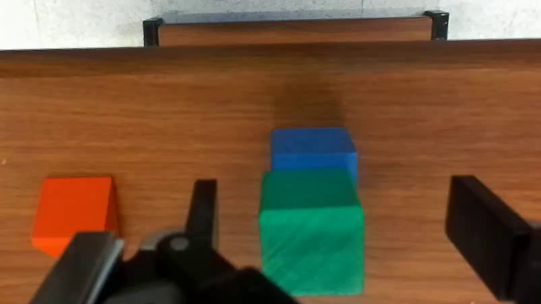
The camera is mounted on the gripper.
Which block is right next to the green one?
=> The blue block is right next to the green one.
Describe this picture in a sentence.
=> A few coloured blocks sit on a brown wood-grain surface, with black gripper parts showing at the lower edges of the view.
Which of the small blue cube @ [313, 141] and the green cube @ [312, 250] is at the greater distance from the camera? Answer in JSON.
=> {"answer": "small blue cube"}
Camera-to-spot at [8, 143] range in inches? Answer in JSON.
=> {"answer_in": 8.1}
Give me the range from the camera to the spot at [132, 209]. (Unit: inches) Answer in JSON.
=> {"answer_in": 8.4}
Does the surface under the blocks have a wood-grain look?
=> Yes, it does.
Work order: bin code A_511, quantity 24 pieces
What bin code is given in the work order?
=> The bin code is A_511.
